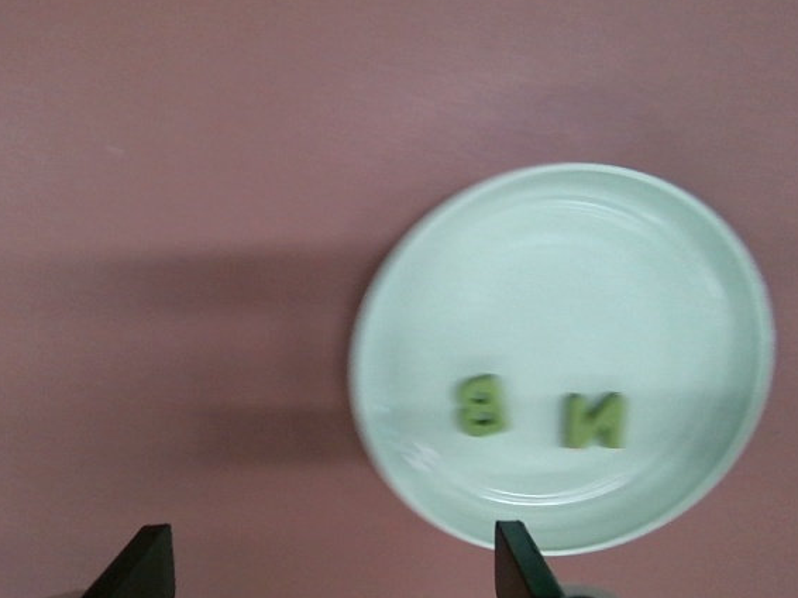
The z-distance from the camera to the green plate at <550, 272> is 269 millimeters.
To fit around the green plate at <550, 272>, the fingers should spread 199 millimeters.
